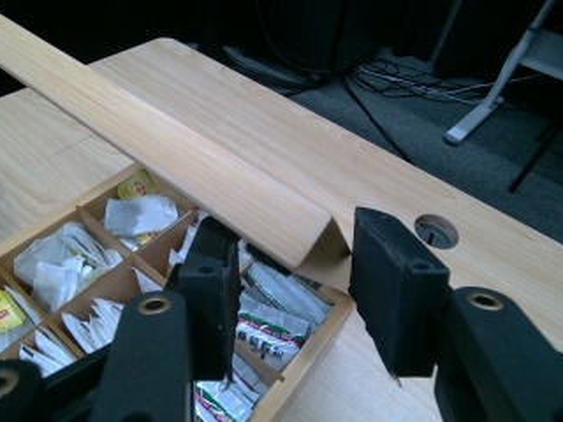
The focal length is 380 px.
Query: Say how far pixel (204, 130) is from the open box located at (307, 352). Measure in cm.
Result: 34.4
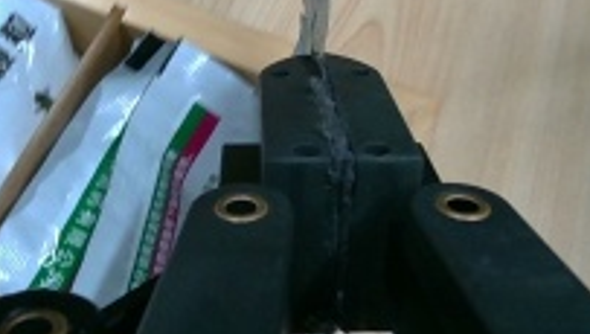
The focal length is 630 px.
Query: Say how far pixel (79, 21) is from pixel (367, 120). Measure in cm.
Result: 8.6
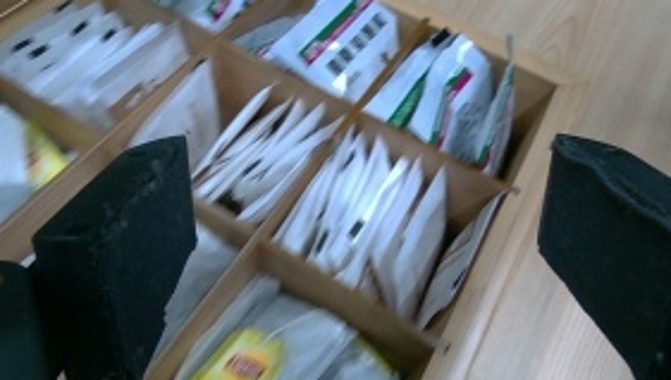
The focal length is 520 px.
Query: Say how far the tea bags located at (354, 192) is from pixel (273, 366). Measure in cm.
Result: 6.8
